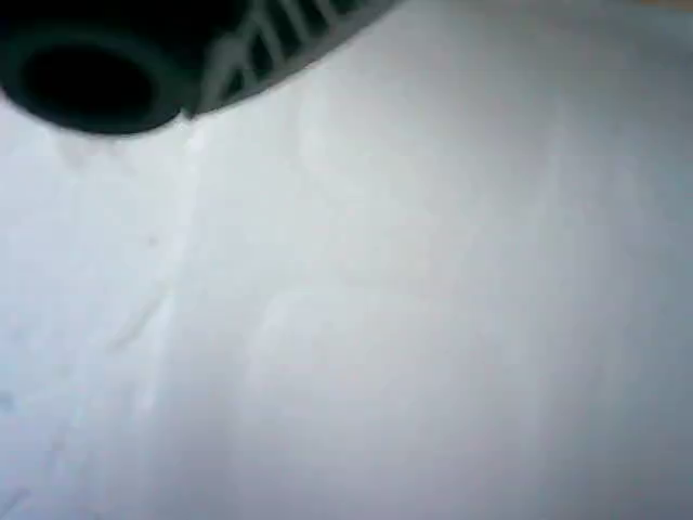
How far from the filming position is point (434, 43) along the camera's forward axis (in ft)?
0.620

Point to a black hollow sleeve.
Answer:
(93, 78)

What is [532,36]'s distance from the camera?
188 millimetres

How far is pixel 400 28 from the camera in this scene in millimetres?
186

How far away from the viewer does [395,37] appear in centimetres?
18.8

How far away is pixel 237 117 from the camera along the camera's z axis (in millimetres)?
197

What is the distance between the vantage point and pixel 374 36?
0.187 m
